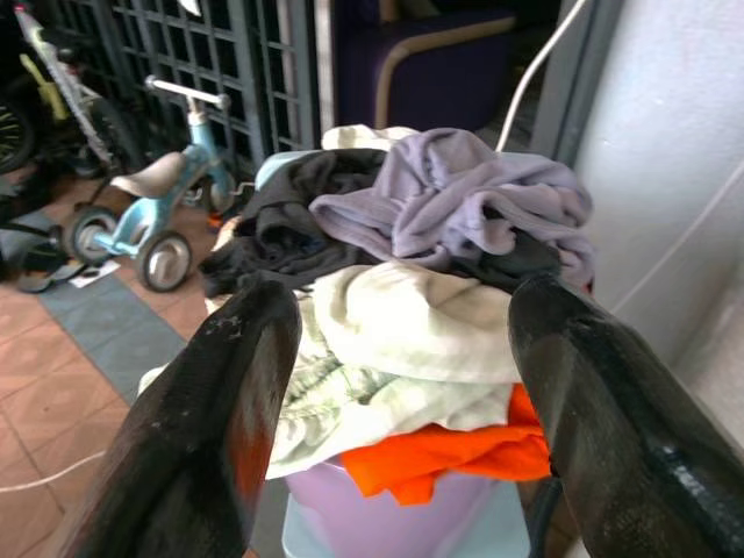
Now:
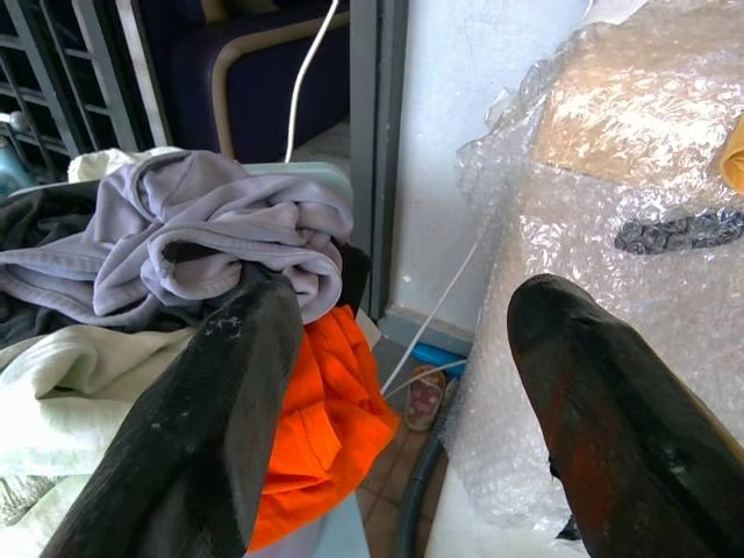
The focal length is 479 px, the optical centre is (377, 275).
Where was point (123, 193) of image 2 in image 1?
[409, 159]
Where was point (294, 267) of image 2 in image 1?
[555, 241]
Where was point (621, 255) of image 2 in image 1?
out of view
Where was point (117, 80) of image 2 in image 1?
[307, 71]
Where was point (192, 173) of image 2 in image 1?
[462, 148]
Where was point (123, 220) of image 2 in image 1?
[406, 182]
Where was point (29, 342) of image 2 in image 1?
[358, 268]
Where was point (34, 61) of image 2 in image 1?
[241, 51]
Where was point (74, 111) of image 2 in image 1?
[263, 96]
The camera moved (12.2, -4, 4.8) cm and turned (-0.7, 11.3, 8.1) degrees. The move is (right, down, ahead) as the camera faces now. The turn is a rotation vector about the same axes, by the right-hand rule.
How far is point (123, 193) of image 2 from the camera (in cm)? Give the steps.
Same point in image 1: (409, 159)
Lens distortion: small
Without the rotation = (409, 159) rotated by (0.7, -11.3, -8.1) degrees = (297, 155)
Disparity in x = 297 - 123 = 174 px
Pixels from centre = 297 - 377 = -80 px
Depth = (focal length · move right - pixels from centre · move ahead) / disparity = (479 · 12.2 - (-80) · 4.8) / 174 = (5843.8 - (-384)) / 174 = 6227.8 / 174 = 35.8 cm
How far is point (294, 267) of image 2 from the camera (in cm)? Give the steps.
Same point in image 1: (555, 241)
Lens distortion: small
Without the rotation = (555, 241) rotated by (0.7, -11.3, -8.1) degrees = (448, 220)
Disparity in x = 448 - 294 = 154 px
Pixels from centre = 448 - 377 = 71 px
Depth = (focal length · move right - pixels from centre · move ahead) / disparity = (479 · 12.2 - 71 · 4.8) / 154 = (5843.8 - 340.8) / 154 = 5503 / 154 = 35.7 cm
